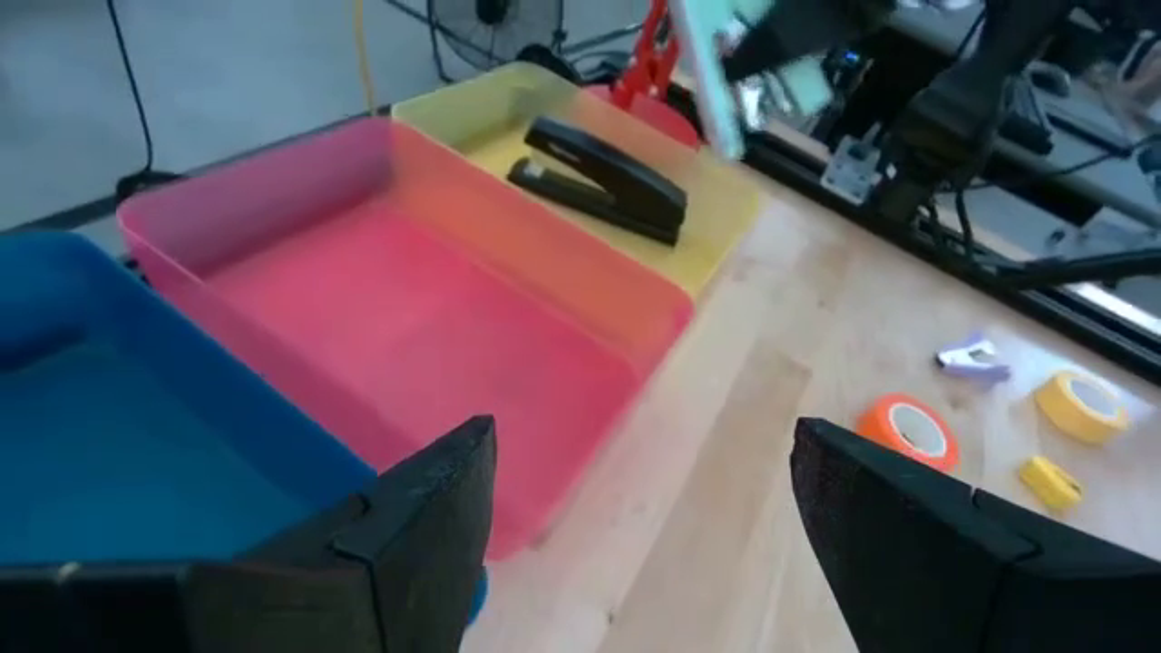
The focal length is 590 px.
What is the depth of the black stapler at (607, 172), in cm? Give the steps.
Actual span ≈ 5.8 cm
Endpoints: (589, 213), (617, 150)
Apparent span = sqrt((617 - 589)^2 + (213 - 150)^2) = 69 px
Depth = focal length * actual span / apparent span = 590 * 5.8 / 69 = 49.6 cm
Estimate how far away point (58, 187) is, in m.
1.548
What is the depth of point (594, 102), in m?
0.522
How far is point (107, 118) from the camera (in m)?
1.791
